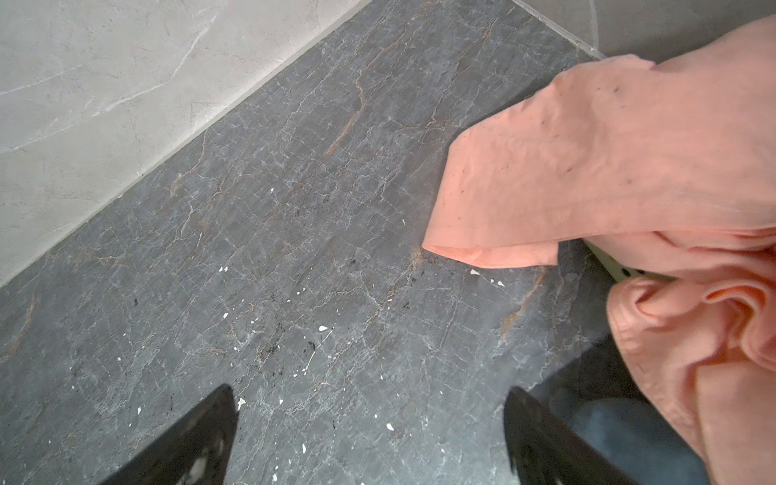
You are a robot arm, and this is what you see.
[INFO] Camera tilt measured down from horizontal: 70 deg
